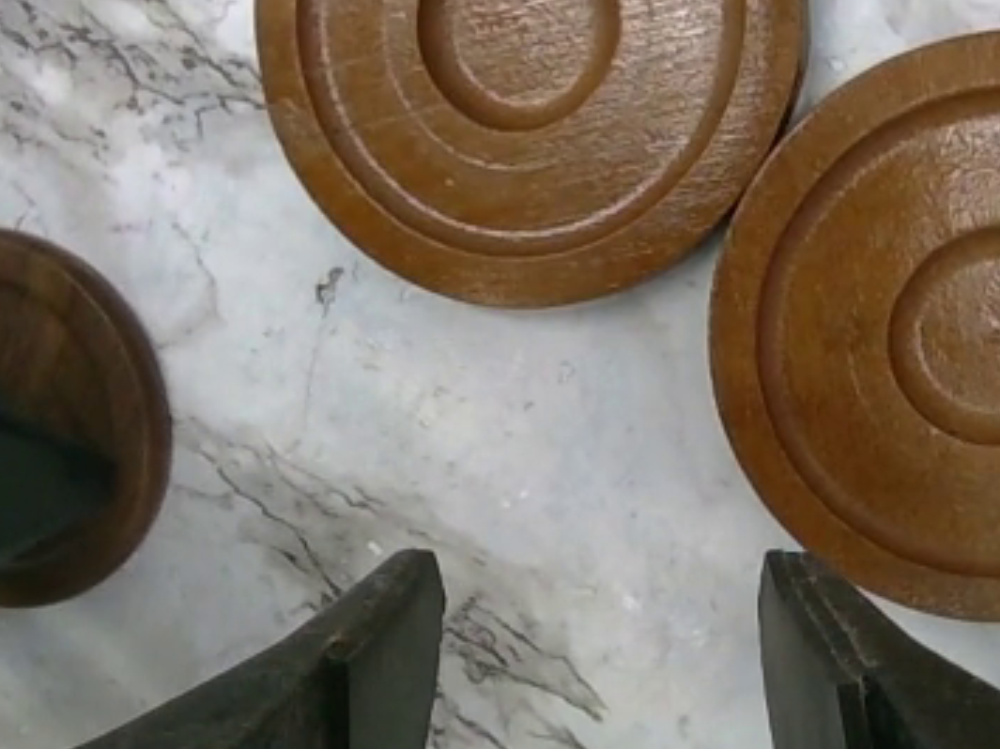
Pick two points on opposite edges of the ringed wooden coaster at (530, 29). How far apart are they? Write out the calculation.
True size ≈ 10.9 cm
Endpoints: (257, 29), (804, 29)
Apparent size = 804 − 257 = 547 px
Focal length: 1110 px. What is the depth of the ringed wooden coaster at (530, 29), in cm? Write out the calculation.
Distance = focal length × true size / apparent size = 1110 × 10.9 / 547 = 22.1 cm
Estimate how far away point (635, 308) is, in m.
0.227
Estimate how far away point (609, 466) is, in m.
0.234
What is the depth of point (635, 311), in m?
0.227
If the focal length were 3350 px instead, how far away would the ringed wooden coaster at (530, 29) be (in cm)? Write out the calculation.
Distance = focal length × true size / apparent size = 3350 × 10.9 / 547 = 66.8 cm
